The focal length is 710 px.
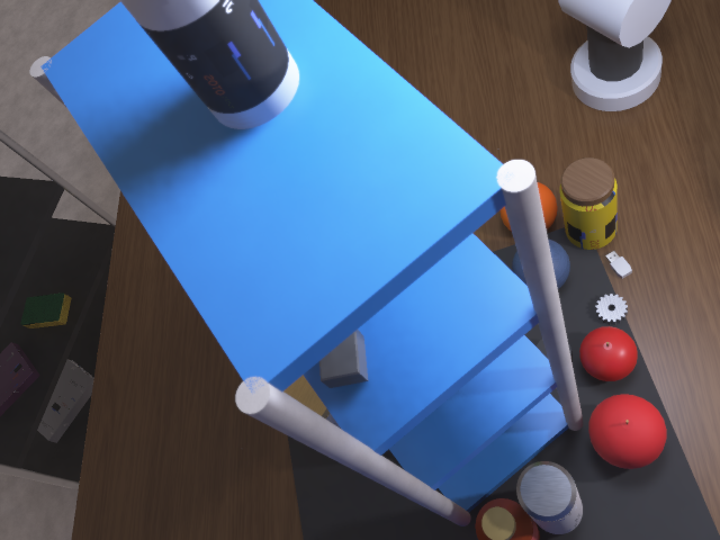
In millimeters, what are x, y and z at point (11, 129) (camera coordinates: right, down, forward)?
(-1187, -478, 2405)

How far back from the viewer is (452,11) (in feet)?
3.588

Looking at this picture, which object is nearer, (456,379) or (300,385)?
(456,379)

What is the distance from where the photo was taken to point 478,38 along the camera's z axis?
1055mm

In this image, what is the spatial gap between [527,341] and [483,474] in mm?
204

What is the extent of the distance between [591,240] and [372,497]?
1.298 ft

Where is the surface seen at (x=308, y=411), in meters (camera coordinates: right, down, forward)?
(-0.027, 0.075, 0.375)

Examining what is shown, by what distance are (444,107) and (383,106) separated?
2.188 ft

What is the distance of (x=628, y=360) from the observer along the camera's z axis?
2.454 ft

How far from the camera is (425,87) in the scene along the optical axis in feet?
3.441

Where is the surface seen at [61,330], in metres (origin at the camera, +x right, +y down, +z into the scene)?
(-0.704, 0.142, 1.663)

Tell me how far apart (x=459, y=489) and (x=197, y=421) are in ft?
1.198

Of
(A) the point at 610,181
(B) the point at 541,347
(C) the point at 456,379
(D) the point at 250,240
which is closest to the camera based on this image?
(D) the point at 250,240

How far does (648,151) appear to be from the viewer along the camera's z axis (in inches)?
35.11

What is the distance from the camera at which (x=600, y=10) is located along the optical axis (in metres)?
0.796

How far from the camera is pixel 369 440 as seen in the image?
48.1 cm

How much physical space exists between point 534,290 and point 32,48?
2.621 meters

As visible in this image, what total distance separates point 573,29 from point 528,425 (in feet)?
1.887

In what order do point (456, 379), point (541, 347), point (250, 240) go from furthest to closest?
point (541, 347) > point (456, 379) > point (250, 240)

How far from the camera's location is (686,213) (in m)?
0.843

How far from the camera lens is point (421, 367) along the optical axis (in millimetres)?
491

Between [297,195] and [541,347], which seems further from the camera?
[541,347]

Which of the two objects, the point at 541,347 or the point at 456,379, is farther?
the point at 541,347
